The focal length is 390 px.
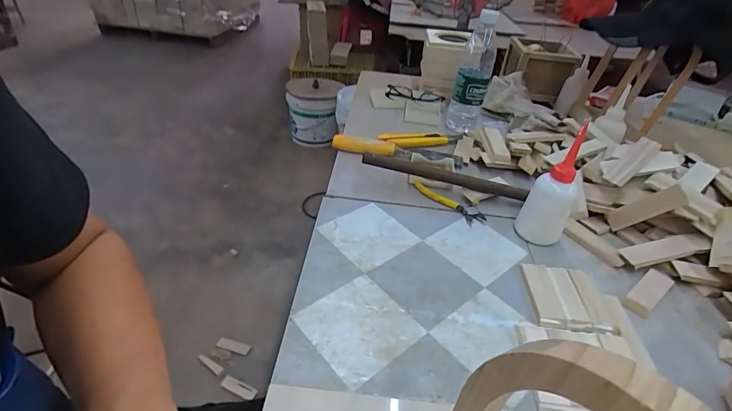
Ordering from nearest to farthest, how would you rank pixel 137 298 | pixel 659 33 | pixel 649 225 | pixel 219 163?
1. pixel 137 298
2. pixel 649 225
3. pixel 659 33
4. pixel 219 163

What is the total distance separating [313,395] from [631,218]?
1.618 ft

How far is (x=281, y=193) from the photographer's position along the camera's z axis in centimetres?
178.2

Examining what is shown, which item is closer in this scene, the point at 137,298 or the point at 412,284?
the point at 137,298

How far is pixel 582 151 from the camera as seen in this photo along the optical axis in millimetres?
652

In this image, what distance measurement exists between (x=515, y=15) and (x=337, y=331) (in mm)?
1764

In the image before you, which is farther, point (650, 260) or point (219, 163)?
point (219, 163)

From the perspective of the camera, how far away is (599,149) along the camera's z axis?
62.9 cm

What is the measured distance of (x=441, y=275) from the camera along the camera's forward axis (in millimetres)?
481

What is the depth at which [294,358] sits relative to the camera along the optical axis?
1.239 ft

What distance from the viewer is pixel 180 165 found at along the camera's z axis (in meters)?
1.978

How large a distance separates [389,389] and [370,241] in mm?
201

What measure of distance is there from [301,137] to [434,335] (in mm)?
1804

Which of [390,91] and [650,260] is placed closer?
[650,260]

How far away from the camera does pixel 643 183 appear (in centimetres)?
57.1

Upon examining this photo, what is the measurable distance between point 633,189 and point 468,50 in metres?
0.407

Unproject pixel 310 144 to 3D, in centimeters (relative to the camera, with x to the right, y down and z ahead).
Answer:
(-29.4, -32.3, 207.6)

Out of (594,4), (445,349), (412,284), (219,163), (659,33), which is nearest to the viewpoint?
(445,349)

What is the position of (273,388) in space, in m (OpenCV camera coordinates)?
(-0.083, 0.164, 0.351)

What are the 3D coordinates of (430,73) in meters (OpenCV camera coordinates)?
(0.149, -0.306, 0.906)

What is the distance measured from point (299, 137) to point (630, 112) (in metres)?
1.537

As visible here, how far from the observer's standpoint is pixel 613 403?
116 millimetres

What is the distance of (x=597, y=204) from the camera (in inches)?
22.91
